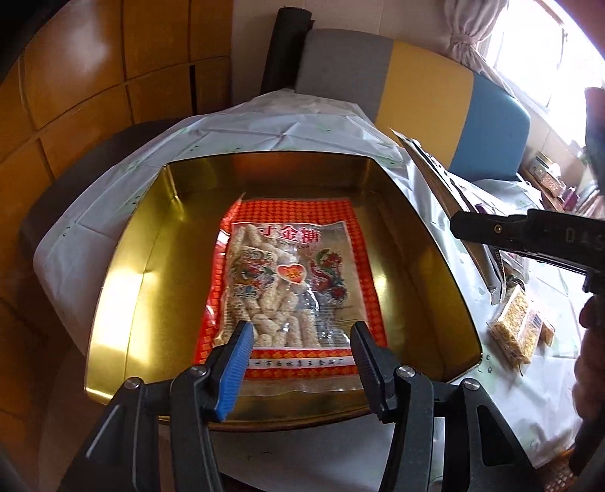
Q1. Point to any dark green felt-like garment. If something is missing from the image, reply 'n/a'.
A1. n/a

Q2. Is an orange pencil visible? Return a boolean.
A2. false

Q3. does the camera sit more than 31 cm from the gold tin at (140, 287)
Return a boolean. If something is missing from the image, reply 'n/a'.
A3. false

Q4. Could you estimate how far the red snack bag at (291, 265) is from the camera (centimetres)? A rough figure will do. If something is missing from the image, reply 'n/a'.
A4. 20 cm

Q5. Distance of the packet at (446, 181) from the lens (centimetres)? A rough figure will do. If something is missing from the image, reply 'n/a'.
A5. 15 cm

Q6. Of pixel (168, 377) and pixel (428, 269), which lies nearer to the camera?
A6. pixel (168, 377)

